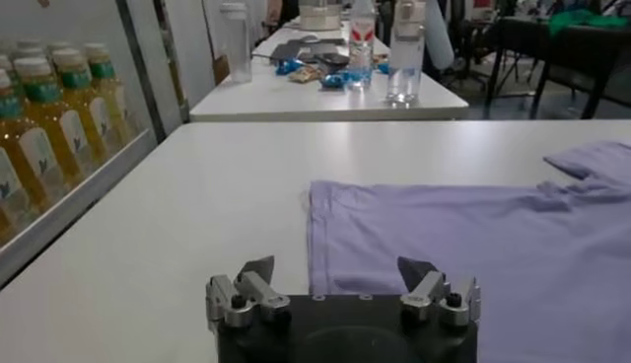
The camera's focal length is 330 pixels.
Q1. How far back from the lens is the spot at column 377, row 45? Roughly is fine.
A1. It's about 142 cm away.

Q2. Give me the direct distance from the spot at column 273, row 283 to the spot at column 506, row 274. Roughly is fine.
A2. Roughly 20 cm in a straight line.

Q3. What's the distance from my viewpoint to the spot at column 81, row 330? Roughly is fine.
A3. About 24 cm from the camera.

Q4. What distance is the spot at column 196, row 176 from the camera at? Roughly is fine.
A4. Approximately 44 cm.

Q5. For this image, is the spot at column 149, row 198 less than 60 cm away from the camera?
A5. Yes.

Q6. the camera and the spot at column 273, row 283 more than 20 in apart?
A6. No.

